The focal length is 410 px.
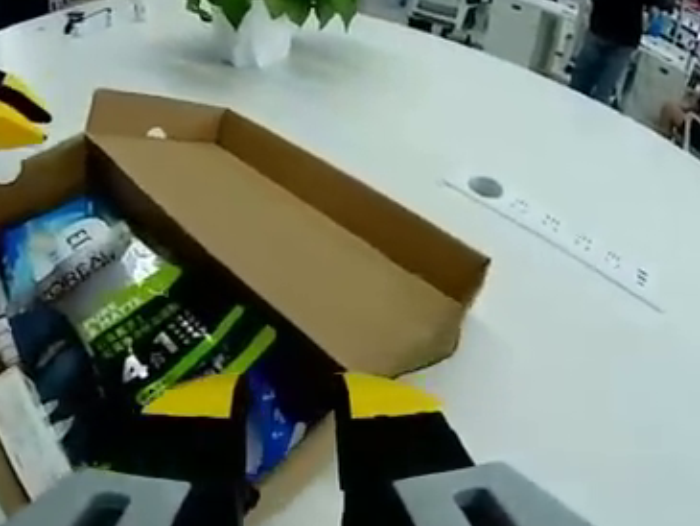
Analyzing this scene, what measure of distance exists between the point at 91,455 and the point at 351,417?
0.463 feet

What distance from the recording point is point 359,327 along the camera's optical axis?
202 millimetres

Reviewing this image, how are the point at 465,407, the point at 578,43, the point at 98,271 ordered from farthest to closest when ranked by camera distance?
1. the point at 578,43
2. the point at 465,407
3. the point at 98,271

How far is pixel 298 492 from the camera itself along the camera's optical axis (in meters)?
0.203

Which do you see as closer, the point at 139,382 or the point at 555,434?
the point at 139,382

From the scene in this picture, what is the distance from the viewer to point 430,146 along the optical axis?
1.591 ft

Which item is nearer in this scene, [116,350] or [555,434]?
[116,350]

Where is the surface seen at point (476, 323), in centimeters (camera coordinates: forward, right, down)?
(30.4, 9.9, 4.9)

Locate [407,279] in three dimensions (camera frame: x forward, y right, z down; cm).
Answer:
(29.1, 4.2, 1.2)

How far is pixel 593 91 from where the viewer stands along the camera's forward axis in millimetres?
2170

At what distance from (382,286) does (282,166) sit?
0.527 ft

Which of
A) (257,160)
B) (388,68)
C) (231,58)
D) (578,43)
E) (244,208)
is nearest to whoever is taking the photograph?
(244,208)

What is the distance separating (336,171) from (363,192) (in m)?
0.031

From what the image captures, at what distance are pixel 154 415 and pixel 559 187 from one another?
0.503 metres

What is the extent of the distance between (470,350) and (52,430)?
0.268 meters

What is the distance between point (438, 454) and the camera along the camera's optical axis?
0.070 m

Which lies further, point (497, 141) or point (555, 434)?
point (497, 141)

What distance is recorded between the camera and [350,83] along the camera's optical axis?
0.605m

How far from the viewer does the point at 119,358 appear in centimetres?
18.0

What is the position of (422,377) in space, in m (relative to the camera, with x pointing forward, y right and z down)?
(0.267, 0.051, 0.079)

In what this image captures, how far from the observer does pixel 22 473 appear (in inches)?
4.65

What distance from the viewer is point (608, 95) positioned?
7.035ft

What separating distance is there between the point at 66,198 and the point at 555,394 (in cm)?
42.0
